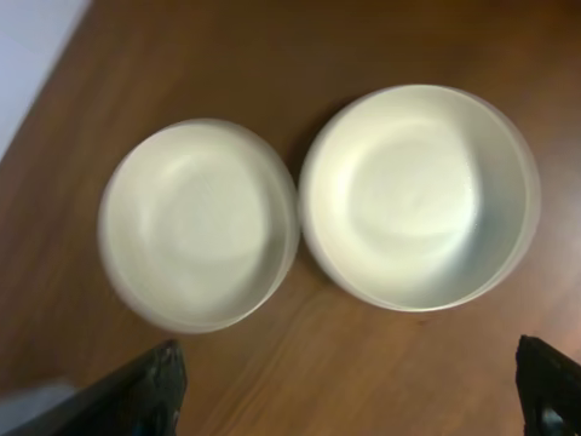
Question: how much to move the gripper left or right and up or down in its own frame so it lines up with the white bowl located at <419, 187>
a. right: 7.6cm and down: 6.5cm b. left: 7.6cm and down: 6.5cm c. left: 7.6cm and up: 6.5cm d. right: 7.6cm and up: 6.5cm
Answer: a.

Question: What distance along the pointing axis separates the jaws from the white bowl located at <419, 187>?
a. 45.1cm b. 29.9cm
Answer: b.

